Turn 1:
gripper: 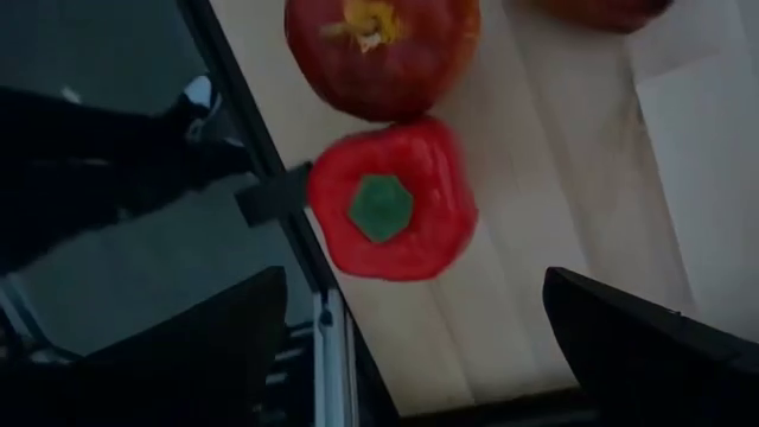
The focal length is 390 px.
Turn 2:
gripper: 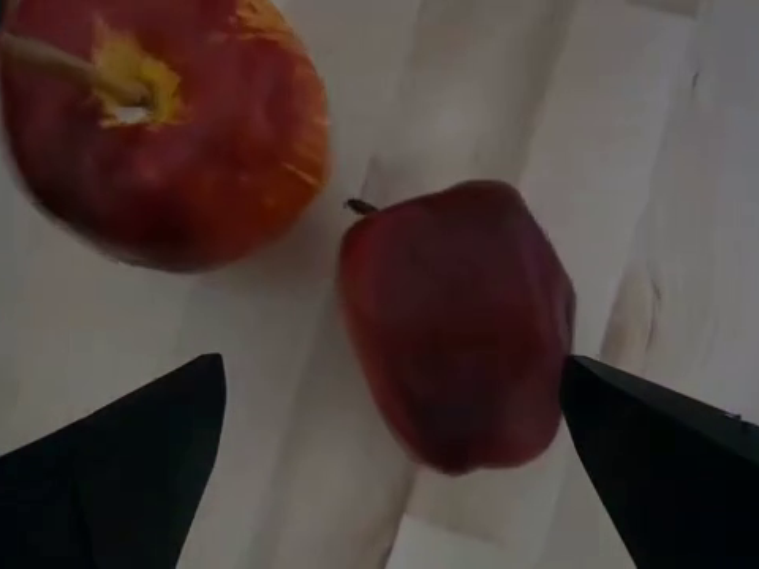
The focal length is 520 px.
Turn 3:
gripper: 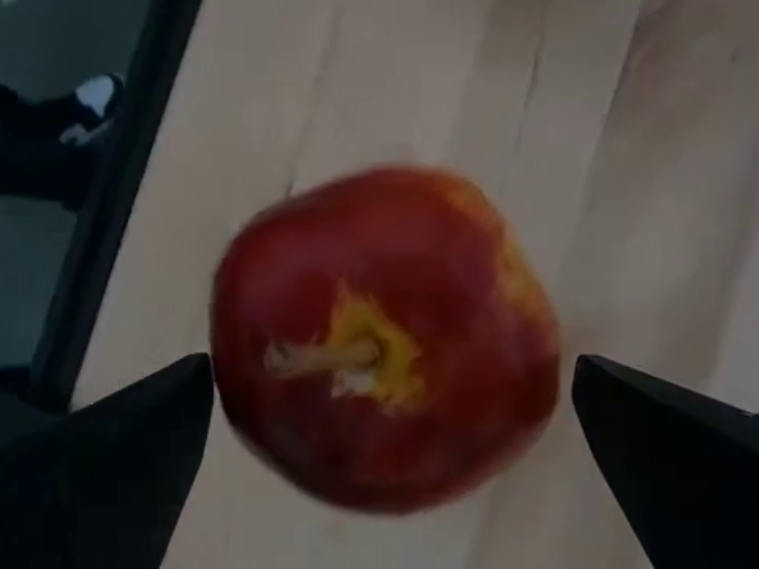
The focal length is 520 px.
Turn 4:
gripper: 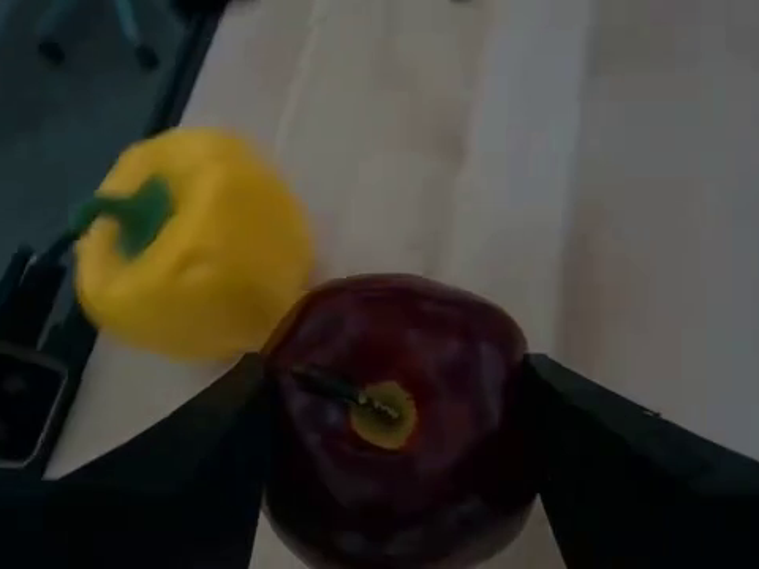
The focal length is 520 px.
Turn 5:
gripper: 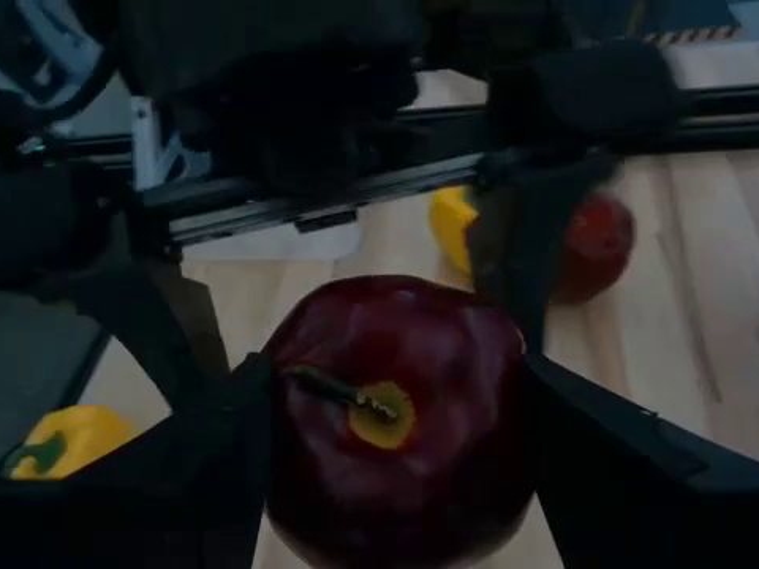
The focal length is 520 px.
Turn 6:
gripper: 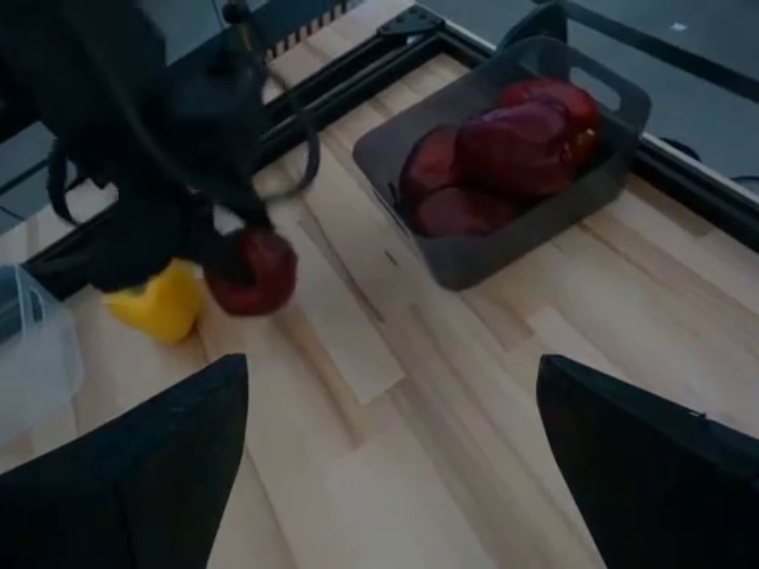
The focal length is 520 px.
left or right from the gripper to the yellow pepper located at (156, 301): Left.
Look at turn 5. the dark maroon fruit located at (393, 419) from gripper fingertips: 18 mm.
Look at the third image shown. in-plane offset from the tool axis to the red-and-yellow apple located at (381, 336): 5 mm left; 17 mm up.
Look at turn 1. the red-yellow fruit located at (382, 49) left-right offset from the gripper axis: 11 mm left.
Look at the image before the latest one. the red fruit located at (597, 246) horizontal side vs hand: Right.
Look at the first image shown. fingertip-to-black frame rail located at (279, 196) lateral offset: 75 mm left.
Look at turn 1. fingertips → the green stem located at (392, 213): 46 mm.
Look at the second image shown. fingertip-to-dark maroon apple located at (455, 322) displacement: 13 mm right; 9 mm up; 7 mm forward.
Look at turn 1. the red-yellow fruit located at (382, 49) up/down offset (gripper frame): 63 mm up.
